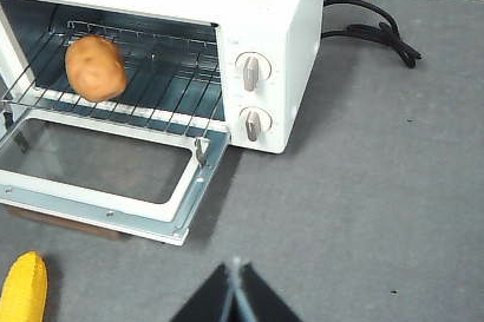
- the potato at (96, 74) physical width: 60 mm.
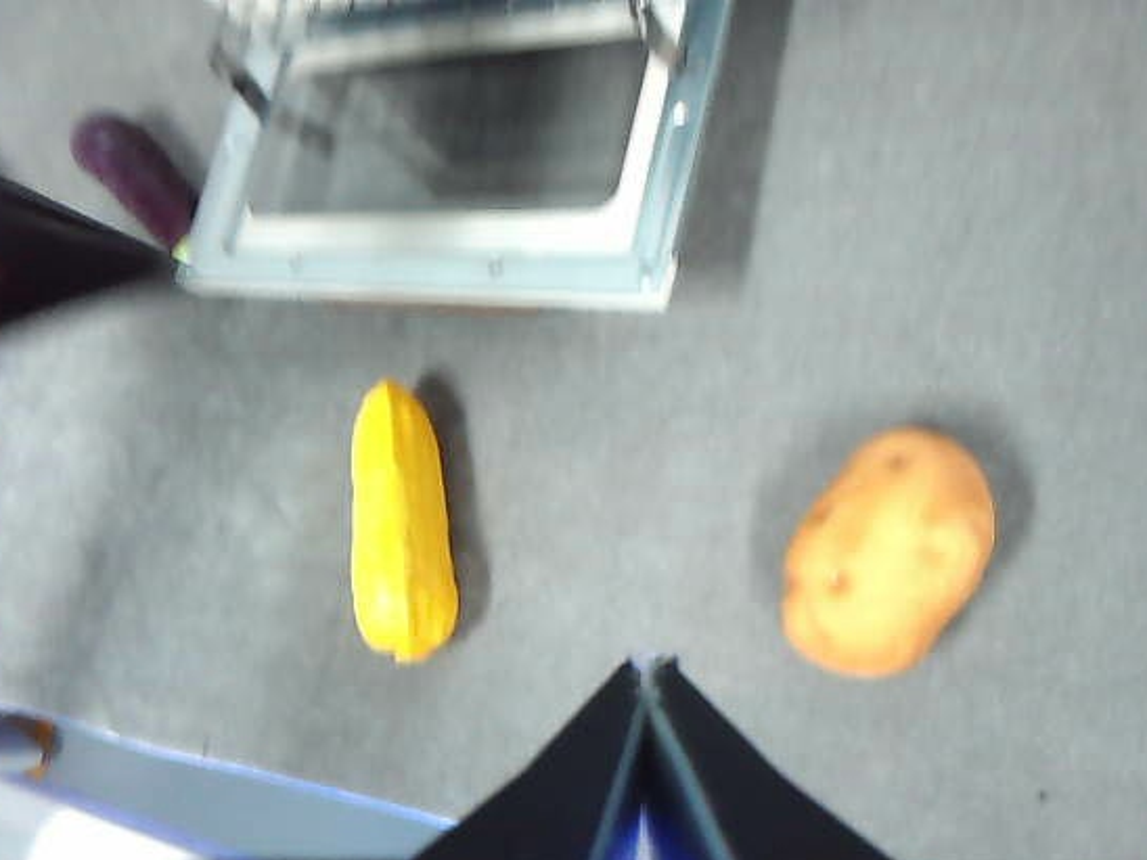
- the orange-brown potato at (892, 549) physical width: 61 mm.
